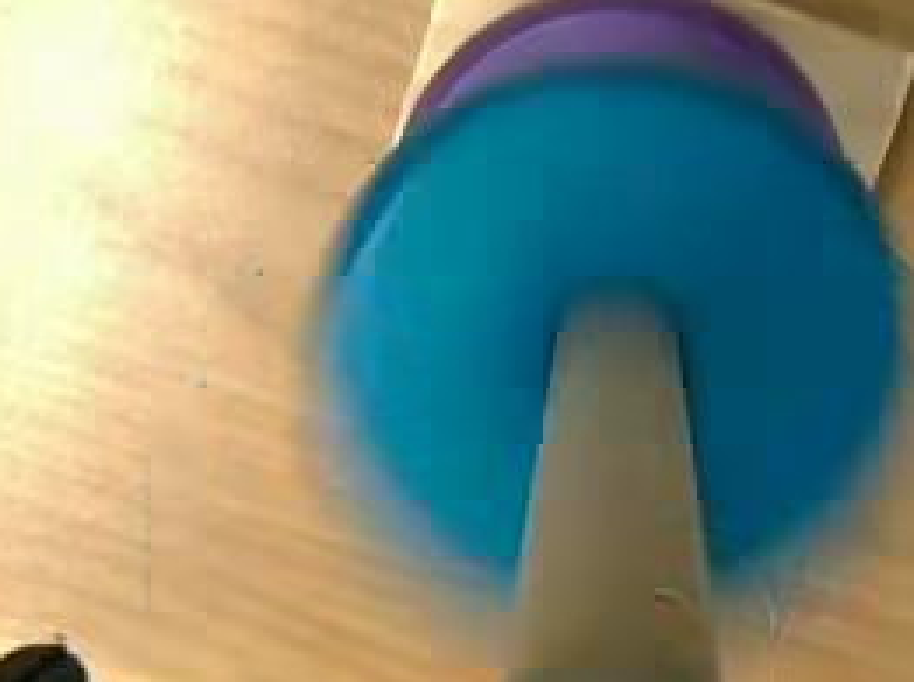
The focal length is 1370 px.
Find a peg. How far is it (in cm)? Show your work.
Pixel: (614, 575)
Edges: (523, 575), (705, 575)
Apparent size = 705 - 523 = 182 px
Physical size ~ 1.3 cm
Depth = focal length * physical size / apparent size = 1370 * 1.3 / 182 = 9.8 cm
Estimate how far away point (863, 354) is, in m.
0.17
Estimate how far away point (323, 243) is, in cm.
26.2
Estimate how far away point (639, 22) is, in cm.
20.6
